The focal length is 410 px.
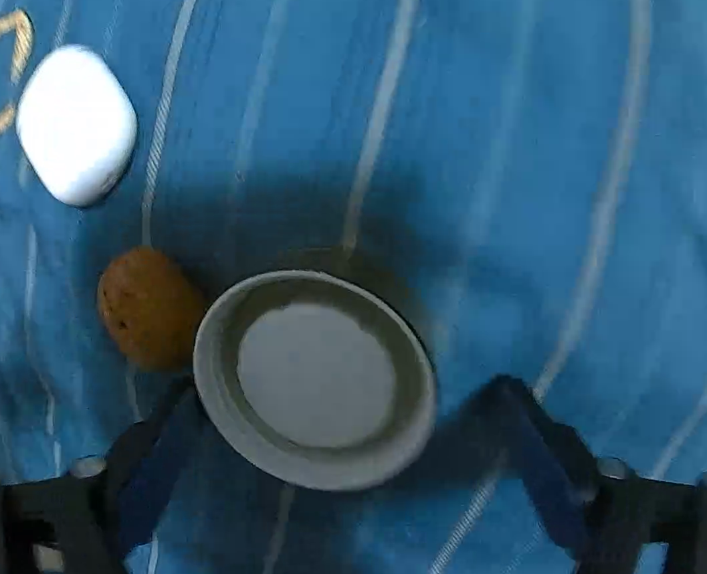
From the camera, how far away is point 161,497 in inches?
3.02

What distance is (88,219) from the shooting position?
11.3 centimetres

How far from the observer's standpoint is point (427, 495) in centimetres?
12.3

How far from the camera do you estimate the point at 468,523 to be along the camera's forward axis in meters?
0.125

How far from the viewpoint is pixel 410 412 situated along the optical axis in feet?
0.315

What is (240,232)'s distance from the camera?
4.19 inches

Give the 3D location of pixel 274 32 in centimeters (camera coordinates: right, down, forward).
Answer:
(-2.0, -6.6, 8.9)

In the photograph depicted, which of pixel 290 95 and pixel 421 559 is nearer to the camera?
pixel 290 95

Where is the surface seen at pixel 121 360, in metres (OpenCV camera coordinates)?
(-0.082, 0.027, 0.126)

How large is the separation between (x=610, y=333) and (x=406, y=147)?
0.253 ft

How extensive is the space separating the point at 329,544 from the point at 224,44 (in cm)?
17.4

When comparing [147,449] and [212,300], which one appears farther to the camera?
[212,300]

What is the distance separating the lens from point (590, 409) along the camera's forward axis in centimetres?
10.6

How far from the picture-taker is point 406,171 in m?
0.096

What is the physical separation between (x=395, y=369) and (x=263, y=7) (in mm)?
99

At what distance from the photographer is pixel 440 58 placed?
86 mm

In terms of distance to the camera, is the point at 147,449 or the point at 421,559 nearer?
the point at 147,449

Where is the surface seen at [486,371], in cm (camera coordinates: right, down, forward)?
(3.7, 2.4, 10.8)

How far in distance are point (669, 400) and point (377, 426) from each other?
9.9 centimetres

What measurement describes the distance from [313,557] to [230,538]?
0.036 metres

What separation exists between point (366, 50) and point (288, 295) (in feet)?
0.207
